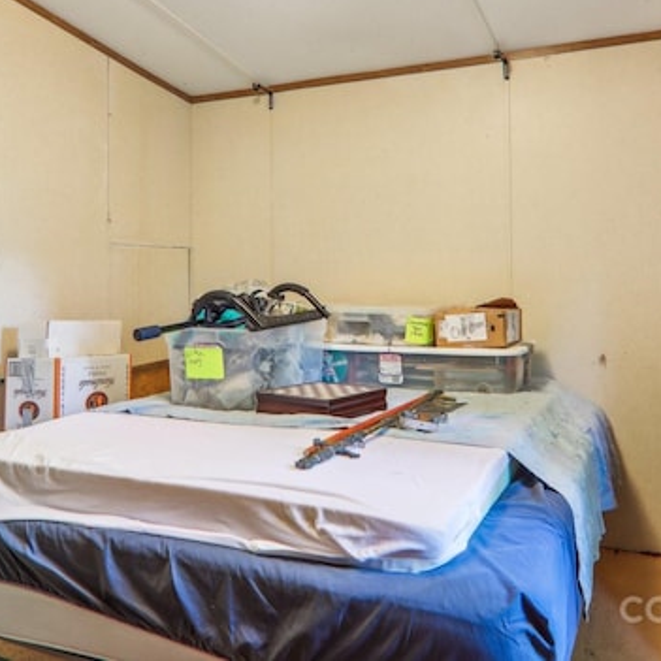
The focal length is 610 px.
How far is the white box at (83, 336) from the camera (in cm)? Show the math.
Opposite edges: (45, 338), (121, 338)
Real size ≈ 35.9 cm
Size in pixels = 121 − 45 = 76 px
Depth = focal length × real size / size in pixels = 610 × 35.9 / 76 = 288.1 cm
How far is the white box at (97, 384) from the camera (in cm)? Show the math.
Opposite edges: (54, 384), (130, 384)
Real size ≈ 34.2 cm
Size in pixels = 130 − 54 = 76 px
Depth = focal length × real size / size in pixels = 610 × 34.2 / 76 = 274.5 cm
